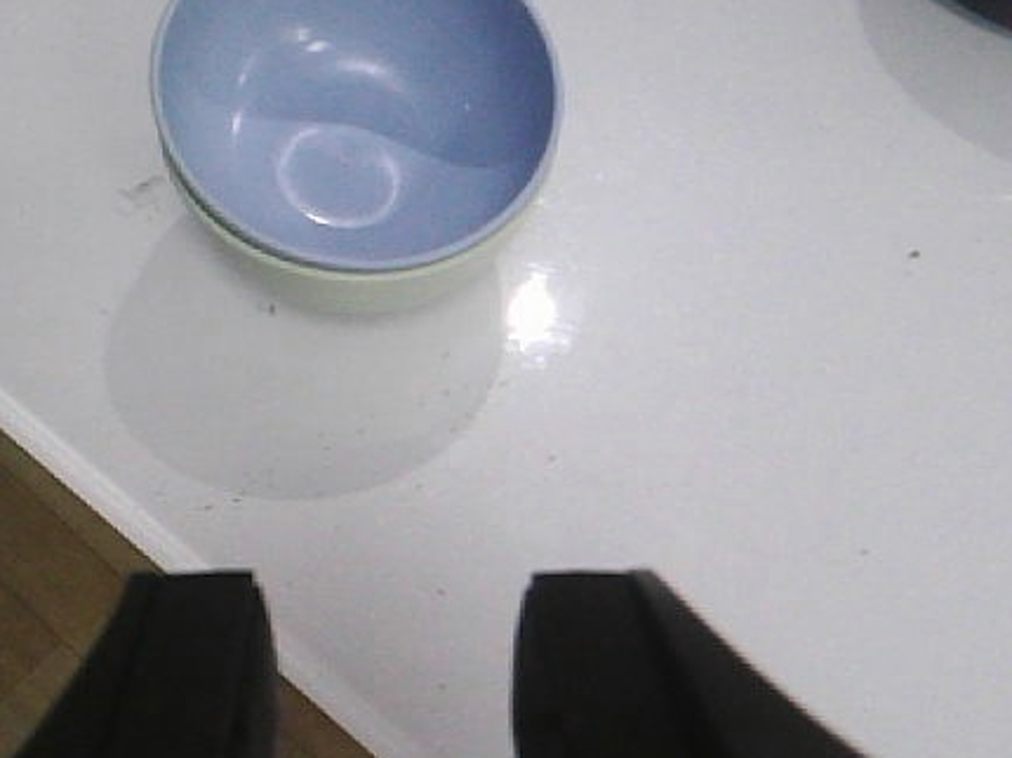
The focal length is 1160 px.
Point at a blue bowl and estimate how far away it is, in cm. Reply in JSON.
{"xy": [356, 81], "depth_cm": 43.5}
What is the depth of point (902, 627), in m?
0.367
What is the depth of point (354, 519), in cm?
38.0
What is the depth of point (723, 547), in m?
0.379
